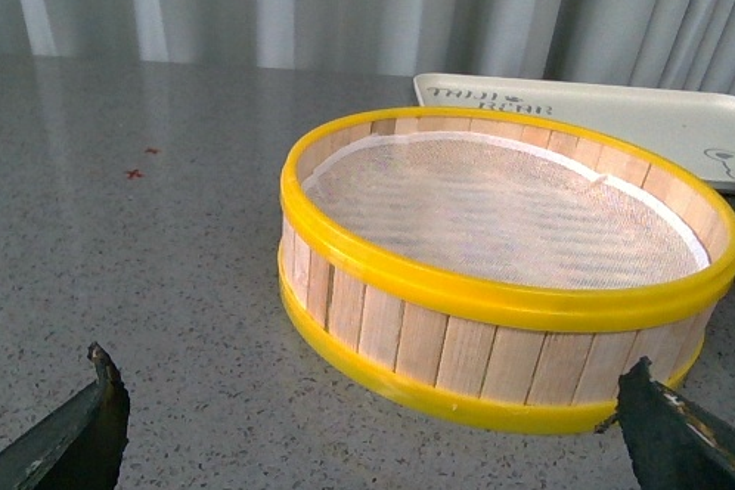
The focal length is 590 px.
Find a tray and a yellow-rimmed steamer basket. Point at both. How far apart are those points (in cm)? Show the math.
Tray: at (710, 133), depth ≈ 59.5 cm
Yellow-rimmed steamer basket: at (468, 349), depth ≈ 21.9 cm
Gap across the image ≈ 38.5 cm
Depth gap = 59.5 − 21.9 = 37.6 cm
Distance = √(gap across the image² + depth gap²) = √(38.5² + 37.6²) = 53.8 cm
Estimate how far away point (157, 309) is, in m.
0.296
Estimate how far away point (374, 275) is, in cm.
22.4
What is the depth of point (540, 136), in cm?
37.4
